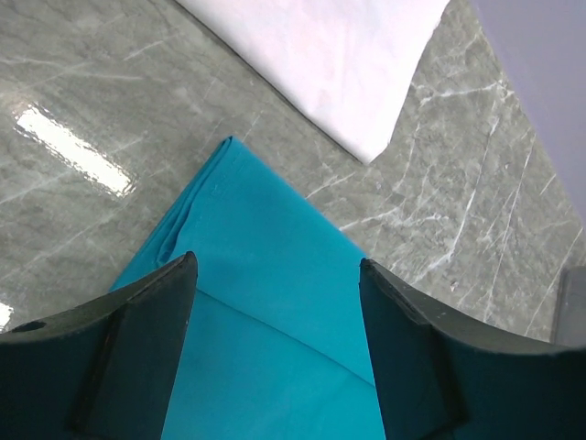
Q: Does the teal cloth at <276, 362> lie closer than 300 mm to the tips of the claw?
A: Yes.
